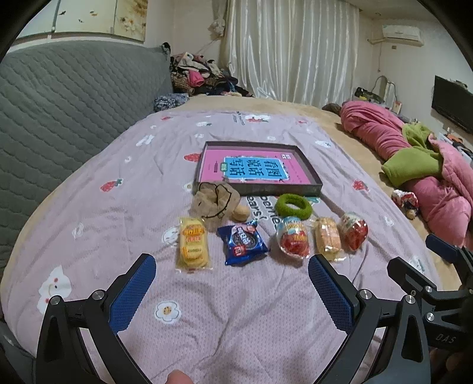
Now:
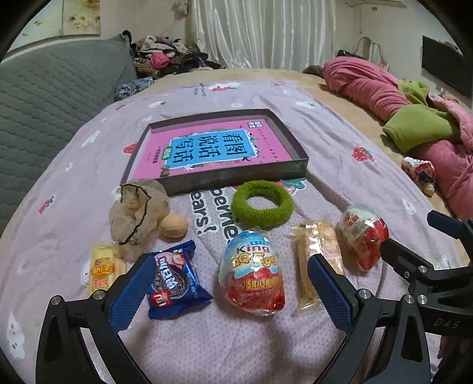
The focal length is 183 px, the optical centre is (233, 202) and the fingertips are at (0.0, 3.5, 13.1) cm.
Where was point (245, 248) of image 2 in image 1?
[292, 221]
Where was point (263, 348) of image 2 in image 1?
[299, 278]
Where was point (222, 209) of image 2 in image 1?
[269, 208]
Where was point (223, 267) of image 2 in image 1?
[279, 231]
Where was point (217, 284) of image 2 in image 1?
[273, 242]
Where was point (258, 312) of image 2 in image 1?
[296, 256]
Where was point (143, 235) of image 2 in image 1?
[228, 213]
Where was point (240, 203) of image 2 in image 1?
[282, 204]
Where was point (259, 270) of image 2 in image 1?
[299, 231]
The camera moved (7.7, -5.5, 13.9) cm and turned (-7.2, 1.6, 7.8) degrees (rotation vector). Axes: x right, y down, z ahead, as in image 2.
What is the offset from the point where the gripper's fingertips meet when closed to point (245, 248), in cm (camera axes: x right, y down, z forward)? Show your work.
In image 1: (292, 221)
Lens distortion: small
With the camera's turn undone = (292, 221) rotated by (7.2, -1.6, -7.8) degrees = (287, 190)
Shift in y = 190 − 248 = -58 px
Pixels from centre = 190 − 202 = -12 px
Depth = (focal length × move down − pixels from centre × move ahead) ÷ shift = (183 × (-5.5) − (-12) × 13.9) ÷ (-58) = (-1006.5 − (-166.8)) ÷ (-58) = -839.7 ÷ (-58) = 14.5 cm
Right of the camera ≈ 0.9 cm
Down from the camera ≈ 3.8 cm
Offset = (right, down, depth) − fingertips = (0.9, 3.8, 14.5) − (0.0, 3.5, 13.1) = (0.9, 0.3, 1.4) cm
Would the fingertips close on that exact spot? maybe
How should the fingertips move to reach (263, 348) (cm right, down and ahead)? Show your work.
In image 1: (299, 278)
Lens distortion: too large to triangulate
Depth ≈ 11.9 cm
Right of the camera ≈ 2.6 cm
Down from the camera ≈ 12.6 cm
Offset = (right, down, depth) − fingertips = (2.6, 12.6, 11.9) − (0.0, 3.5, 13.1) = (2.6, 9.1, -1.2) cm
Would the fingertips close on that exact spot? no
